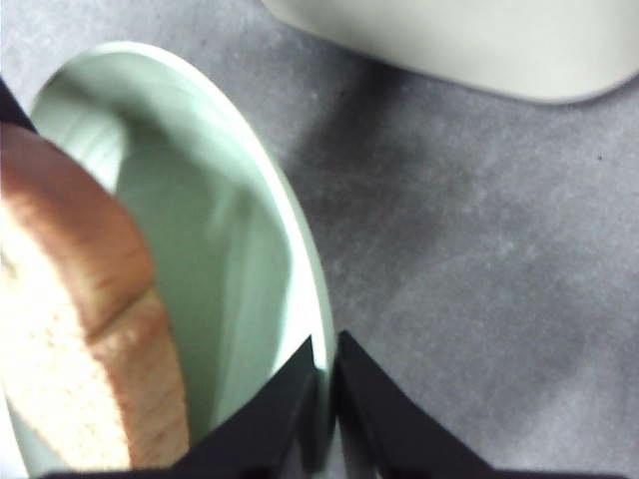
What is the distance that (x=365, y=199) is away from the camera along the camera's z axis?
0.859 ft

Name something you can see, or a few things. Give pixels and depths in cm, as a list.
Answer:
- bread (69, 300): 11.5 cm
- grey table (479, 300): 22.2 cm

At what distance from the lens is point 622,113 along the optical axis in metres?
0.220

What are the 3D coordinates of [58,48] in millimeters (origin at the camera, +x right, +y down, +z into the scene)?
(-274, -193, 459)

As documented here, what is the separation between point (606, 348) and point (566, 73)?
0.121 metres

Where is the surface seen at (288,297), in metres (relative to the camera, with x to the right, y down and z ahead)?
(-0.013, 0.020, 0.152)

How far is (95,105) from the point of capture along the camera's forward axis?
179mm

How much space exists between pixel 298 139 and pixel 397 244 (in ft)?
0.350

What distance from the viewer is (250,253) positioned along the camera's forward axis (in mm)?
177

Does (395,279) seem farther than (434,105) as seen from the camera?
No

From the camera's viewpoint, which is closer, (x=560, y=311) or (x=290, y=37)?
(x=560, y=311)

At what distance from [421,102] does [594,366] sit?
165 millimetres

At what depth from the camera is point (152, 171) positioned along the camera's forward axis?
0.195 metres

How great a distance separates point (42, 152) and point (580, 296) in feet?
0.738

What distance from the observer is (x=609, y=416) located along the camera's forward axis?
0.620 ft

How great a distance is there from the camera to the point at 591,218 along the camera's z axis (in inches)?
8.38

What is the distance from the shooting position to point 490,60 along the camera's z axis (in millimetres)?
209

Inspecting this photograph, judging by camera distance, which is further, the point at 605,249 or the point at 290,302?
the point at 605,249
